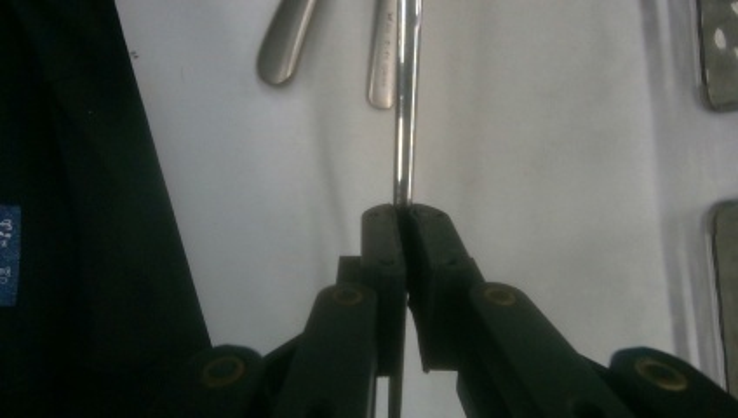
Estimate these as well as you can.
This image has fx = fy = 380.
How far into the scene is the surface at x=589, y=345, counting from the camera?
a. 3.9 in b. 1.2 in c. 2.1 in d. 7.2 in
d.

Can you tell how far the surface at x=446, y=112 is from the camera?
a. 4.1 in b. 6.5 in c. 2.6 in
b.

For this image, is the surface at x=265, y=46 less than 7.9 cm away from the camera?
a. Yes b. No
b.

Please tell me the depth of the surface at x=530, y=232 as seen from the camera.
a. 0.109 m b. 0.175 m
b.

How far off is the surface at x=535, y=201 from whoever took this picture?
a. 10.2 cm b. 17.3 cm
b.

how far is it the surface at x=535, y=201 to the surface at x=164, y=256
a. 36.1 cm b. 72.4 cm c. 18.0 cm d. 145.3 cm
c.

